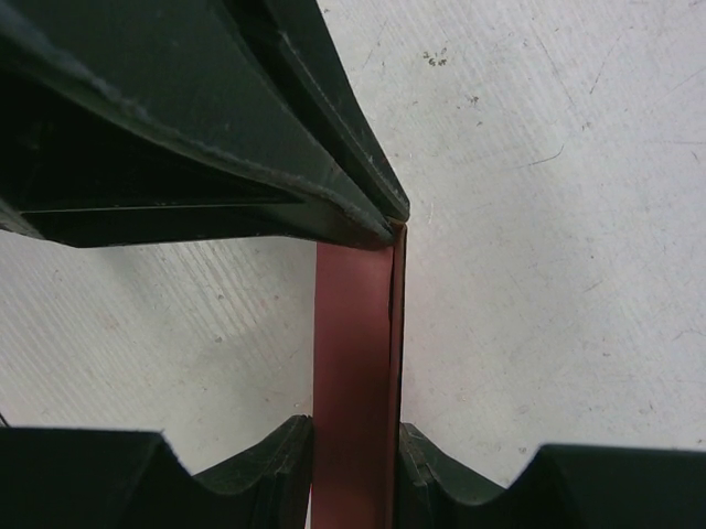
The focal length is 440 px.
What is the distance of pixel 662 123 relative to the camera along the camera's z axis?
0.21 m

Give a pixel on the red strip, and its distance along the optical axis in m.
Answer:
(353,331), 0.132 m

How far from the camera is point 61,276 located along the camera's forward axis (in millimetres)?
198

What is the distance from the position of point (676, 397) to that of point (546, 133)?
5.95 inches

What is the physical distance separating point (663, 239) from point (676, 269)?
17 mm

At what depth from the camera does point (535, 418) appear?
0.710ft

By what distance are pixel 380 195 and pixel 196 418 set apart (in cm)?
15.9

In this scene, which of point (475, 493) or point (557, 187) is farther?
point (557, 187)

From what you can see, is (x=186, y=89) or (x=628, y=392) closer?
(x=186, y=89)

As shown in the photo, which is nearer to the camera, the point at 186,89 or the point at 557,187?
the point at 186,89

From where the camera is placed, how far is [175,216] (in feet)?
0.31

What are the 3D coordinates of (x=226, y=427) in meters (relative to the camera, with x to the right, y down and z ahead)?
(-0.059, 0.079, 0.207)

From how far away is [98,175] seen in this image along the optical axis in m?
0.08

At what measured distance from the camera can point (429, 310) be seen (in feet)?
0.69

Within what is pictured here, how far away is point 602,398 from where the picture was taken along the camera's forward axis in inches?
8.58

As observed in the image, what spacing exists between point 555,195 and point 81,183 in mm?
199

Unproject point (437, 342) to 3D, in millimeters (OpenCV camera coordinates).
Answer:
(42, 38, 211)

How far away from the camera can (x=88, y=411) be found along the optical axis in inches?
7.97
